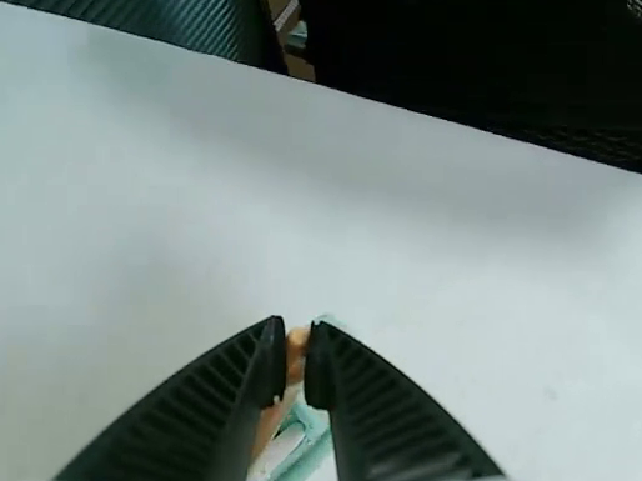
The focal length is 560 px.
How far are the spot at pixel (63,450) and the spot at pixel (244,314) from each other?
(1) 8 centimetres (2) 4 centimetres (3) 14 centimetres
(3) 14 centimetres

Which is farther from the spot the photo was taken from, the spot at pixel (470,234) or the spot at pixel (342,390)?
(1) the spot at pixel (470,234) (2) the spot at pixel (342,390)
(1) the spot at pixel (470,234)

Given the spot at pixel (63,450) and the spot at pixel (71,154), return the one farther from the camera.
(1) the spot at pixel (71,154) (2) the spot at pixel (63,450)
(1) the spot at pixel (71,154)

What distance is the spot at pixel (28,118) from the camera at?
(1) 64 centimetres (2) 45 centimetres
(2) 45 centimetres

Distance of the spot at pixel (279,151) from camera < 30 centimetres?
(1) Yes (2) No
(2) No

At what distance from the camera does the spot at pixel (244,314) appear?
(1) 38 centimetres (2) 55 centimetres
(1) 38 centimetres

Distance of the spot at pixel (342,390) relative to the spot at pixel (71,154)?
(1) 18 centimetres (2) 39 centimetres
(2) 39 centimetres

